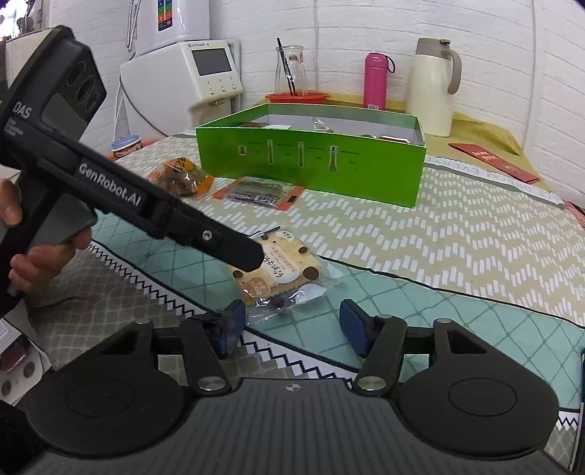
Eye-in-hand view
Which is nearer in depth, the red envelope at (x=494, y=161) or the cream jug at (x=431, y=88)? The red envelope.
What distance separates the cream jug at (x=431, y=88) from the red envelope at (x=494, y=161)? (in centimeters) Approximately 23.6 centimeters.
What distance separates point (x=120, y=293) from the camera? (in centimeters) Approximately 17.9 centimeters.
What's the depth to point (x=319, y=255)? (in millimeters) Approximately 214 millimeters.
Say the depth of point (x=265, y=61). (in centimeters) Approximately 78.4 centimeters.
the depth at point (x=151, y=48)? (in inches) Approximately 26.9 inches.
